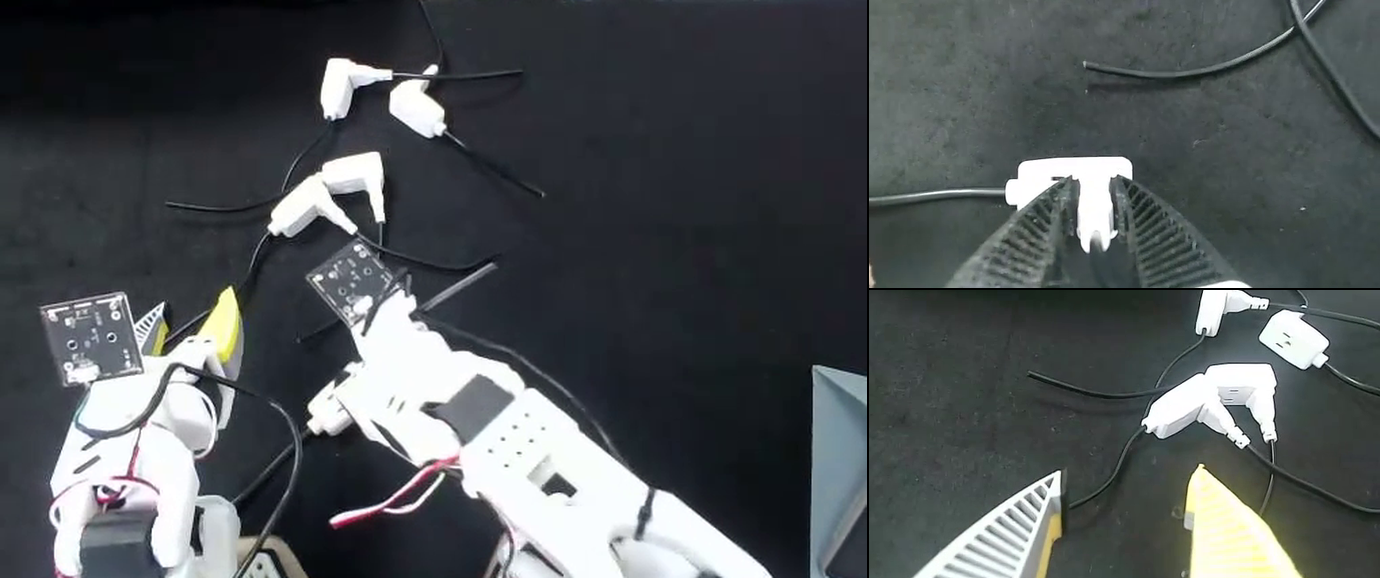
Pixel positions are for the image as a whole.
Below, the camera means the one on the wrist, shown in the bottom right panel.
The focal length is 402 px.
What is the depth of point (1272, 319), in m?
0.34
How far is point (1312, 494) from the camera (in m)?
0.27
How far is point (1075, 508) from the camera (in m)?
0.25
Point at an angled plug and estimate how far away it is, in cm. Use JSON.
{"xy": [1213, 299], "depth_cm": 34.3}
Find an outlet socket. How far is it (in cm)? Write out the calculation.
Pixel: (1291, 338)
Edge pixels: (1269, 319), (1326, 360)
Size in the image = √((1326 - 1269)² + (360 - 319)²) = 70 px
Actual size ≈ 5.6 cm
Distance = focal length · actual size / size in the image = 402 · 5.6 / 70 = 32.2 cm
